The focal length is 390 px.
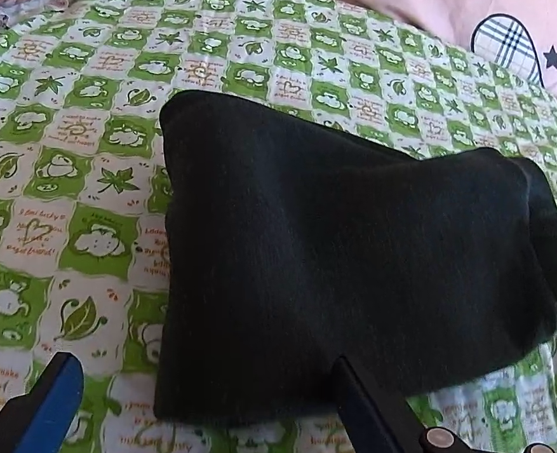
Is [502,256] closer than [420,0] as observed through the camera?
Yes

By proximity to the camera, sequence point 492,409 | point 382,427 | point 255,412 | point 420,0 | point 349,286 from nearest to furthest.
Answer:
1. point 382,427
2. point 255,412
3. point 349,286
4. point 492,409
5. point 420,0

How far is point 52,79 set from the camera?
0.269 meters

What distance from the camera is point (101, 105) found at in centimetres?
26.9

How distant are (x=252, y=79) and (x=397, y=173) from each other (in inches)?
7.81

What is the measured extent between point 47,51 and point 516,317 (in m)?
0.407

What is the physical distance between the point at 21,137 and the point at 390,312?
0.255m

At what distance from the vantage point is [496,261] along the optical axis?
19.0 centimetres

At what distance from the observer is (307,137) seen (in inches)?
7.65

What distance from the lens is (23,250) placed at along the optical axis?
17.8 cm

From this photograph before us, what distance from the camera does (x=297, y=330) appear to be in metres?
0.135

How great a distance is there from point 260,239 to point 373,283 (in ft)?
0.173

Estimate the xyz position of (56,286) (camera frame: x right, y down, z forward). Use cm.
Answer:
(-11.0, 2.9, 17.2)

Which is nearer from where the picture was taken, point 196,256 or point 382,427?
point 382,427

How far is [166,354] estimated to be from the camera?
0.128 meters

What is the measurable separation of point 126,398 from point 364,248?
0.398ft

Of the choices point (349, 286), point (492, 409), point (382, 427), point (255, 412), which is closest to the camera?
point (382, 427)

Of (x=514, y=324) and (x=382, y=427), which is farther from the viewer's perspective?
(x=514, y=324)

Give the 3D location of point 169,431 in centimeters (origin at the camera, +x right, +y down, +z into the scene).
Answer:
(-4.3, 8.5, 14.2)

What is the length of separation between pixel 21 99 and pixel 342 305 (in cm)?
27.7

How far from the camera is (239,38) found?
36.5cm

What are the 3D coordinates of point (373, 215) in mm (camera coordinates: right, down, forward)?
(43, -5, 175)

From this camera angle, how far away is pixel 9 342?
0.144m
